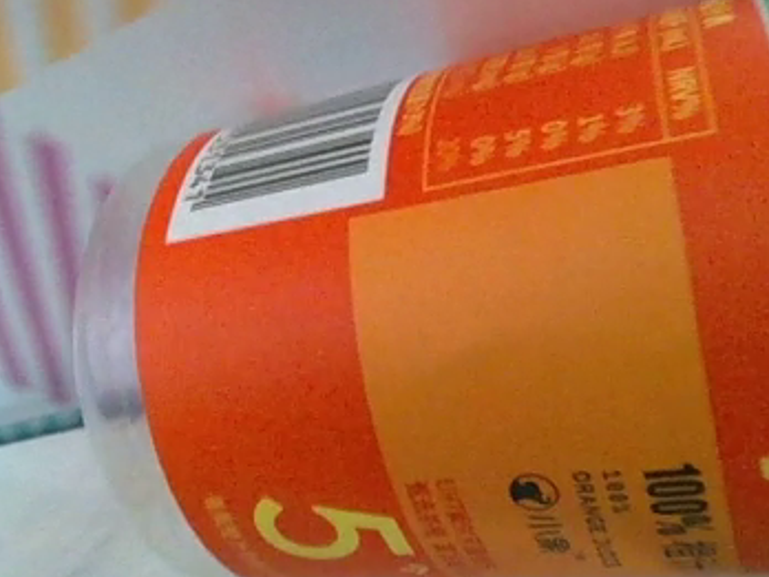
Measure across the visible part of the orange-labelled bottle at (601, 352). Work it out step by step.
Actual span ~ 5.3 cm
Opposite edges: (595, 31), (606, 575)
Apparent span = sqrt((606 - 595)**2 + (575 - 31)**2) = 544 px
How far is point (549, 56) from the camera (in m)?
0.09
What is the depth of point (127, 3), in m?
0.10
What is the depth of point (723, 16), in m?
0.08
